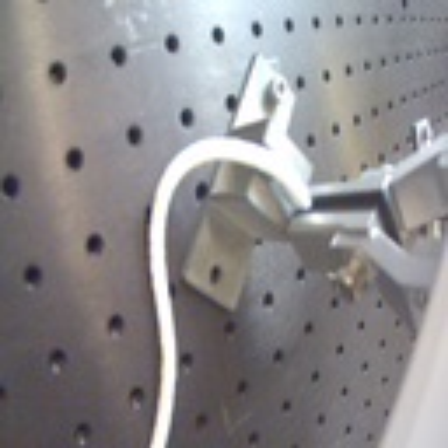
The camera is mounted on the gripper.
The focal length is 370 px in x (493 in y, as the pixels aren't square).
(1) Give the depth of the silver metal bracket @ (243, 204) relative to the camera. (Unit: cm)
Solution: approx. 14.2 cm
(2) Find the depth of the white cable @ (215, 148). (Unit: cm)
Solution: approx. 12.9 cm
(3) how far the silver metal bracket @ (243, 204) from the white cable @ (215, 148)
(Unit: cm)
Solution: approx. 2.2 cm
